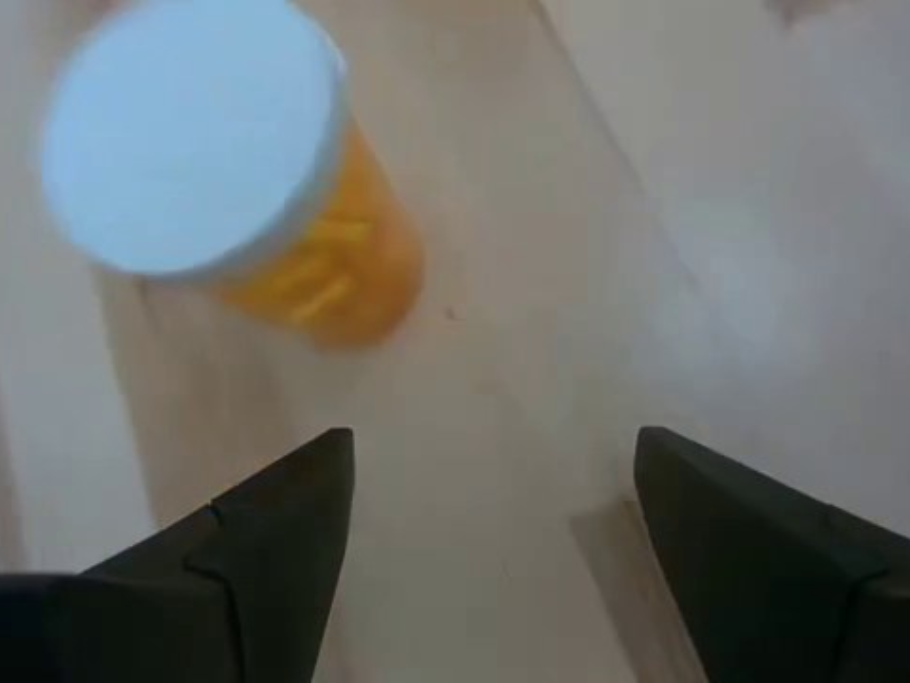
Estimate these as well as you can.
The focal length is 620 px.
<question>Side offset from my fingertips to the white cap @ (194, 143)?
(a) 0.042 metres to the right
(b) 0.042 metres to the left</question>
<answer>(b)</answer>
